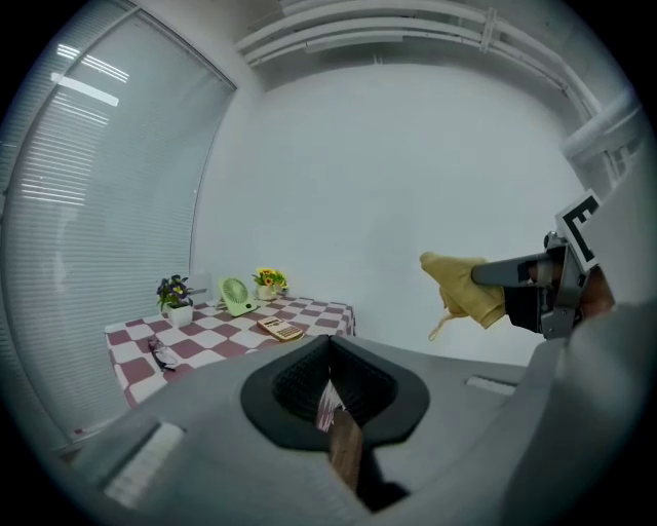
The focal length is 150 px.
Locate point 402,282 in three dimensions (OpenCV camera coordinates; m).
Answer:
(0.367, 0.100, 0.720)

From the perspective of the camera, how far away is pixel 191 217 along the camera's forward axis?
0.758 m

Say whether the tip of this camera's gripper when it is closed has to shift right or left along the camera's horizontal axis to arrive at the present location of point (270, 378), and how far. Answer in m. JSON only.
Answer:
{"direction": "left", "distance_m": 0.033}

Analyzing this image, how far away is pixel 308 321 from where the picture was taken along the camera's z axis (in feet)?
1.829

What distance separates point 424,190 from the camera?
2.224 feet

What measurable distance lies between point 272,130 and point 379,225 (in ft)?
3.476

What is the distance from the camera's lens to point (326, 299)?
82.4cm

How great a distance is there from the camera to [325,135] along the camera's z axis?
0.817 meters

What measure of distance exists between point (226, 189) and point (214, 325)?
101.2 centimetres

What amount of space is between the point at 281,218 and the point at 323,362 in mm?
909

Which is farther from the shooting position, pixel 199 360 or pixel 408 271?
pixel 408 271

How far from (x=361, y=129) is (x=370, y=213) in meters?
0.545

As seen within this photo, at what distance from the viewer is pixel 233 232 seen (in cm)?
99.5

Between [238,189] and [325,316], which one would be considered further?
[238,189]

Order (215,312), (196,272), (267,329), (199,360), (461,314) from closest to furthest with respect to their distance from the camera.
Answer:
(461,314) < (199,360) < (267,329) < (215,312) < (196,272)

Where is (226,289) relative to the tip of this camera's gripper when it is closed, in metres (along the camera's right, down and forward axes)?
(-0.394, 0.050, 0.408)

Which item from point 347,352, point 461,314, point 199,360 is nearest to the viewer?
point 347,352

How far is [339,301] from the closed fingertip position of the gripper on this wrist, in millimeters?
715

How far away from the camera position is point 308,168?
33.35 inches

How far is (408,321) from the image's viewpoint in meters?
0.713

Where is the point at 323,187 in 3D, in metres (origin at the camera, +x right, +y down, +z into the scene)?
(-0.027, -0.419, 0.823)

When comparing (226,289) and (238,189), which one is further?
(238,189)

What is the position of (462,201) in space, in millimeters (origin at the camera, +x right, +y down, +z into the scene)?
(689, -309, 622)

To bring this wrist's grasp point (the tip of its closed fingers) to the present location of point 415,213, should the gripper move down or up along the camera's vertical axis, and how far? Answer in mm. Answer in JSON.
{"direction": "up", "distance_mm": 296}

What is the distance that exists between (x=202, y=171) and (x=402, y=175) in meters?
1.224

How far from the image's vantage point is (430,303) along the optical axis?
68.3 cm

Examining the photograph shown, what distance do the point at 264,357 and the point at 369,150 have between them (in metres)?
0.994
